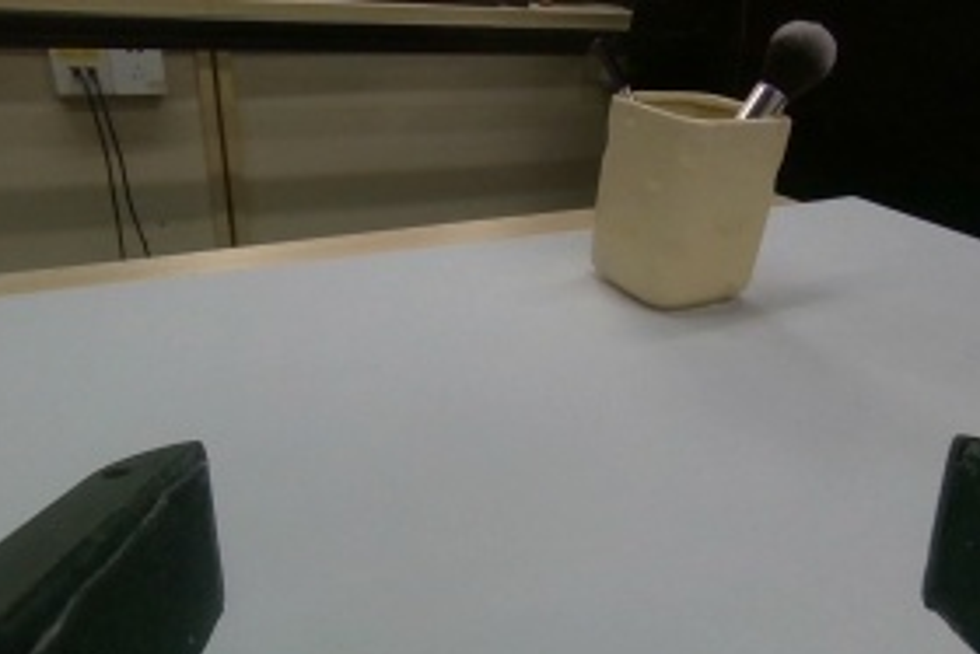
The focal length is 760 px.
Prompt: the cup how wide
A rough figure will do.
Response: 10 cm or so.

Prompt: Camera-to-cup range? A rough figure will do.
Response: 40 cm or so.

